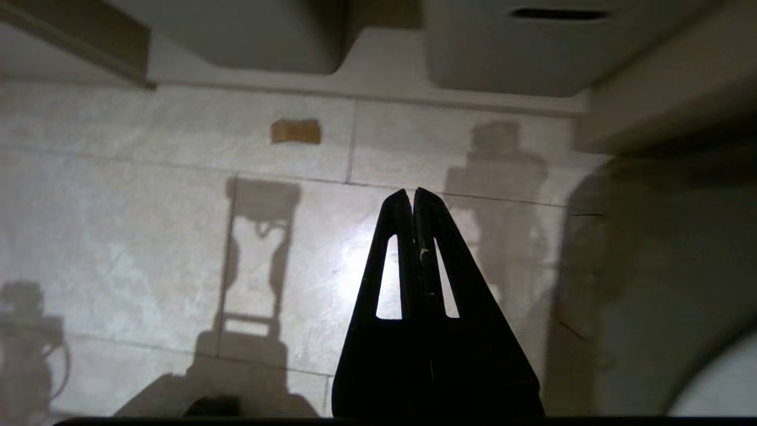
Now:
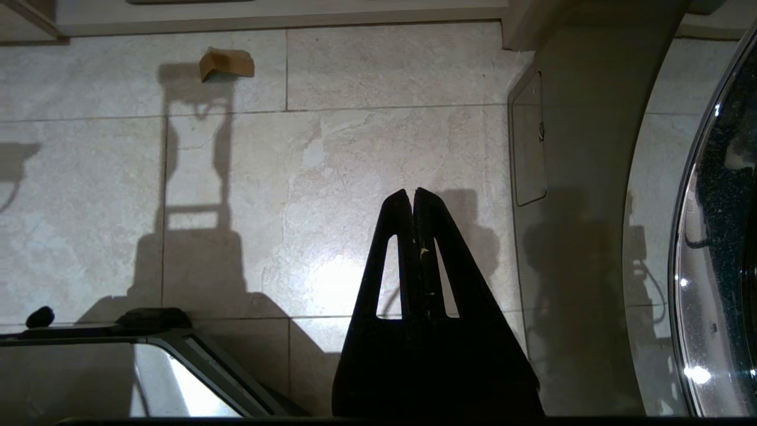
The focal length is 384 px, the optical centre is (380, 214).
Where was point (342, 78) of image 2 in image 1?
[405, 158]
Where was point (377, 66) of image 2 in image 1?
[441, 149]
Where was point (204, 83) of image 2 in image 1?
[273, 144]
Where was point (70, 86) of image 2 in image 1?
[154, 130]
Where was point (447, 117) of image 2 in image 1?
[503, 211]
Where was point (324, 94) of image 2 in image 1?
[385, 171]
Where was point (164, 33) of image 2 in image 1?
[241, 90]
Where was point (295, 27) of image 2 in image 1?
[366, 99]
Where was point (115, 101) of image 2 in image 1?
[192, 151]
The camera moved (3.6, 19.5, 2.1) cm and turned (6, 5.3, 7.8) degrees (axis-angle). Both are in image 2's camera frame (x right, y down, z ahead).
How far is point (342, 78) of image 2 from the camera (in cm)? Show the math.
In image 1: (405, 158)
Lens distortion: small
Without the rotation = (405, 158) rotated by (-6, -5.3, -7.8) degrees = (364, 198)
Disparity in y = 198 - 78 = 120 px
Pixels from centre = 198 - 214 = -16 px
Depth = (focal length * move down - pixels from centre * move ahead) / disparity = (384 * 19.5 - (-16) * 2.1) / 120 = (7488 - (-33.6)) / 120 = 7521.6 / 120 = 62.7 cm
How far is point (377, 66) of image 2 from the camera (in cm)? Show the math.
In image 1: (441, 149)
Lens distortion: small
Without the rotation = (441, 149) rotated by (-6, -5.3, -7.8) degrees = (398, 185)
Disparity in y = 185 - 66 = 119 px
Pixels from centre = 185 - 214 = -29 px
Depth = (focal length * move down - pixels from centre * move ahead) / disparity = (384 * 19.5 - (-29) * 2.1) / 119 = (7488 - (-60.9)) / 119 = 7548.9 / 119 = 63.4 cm
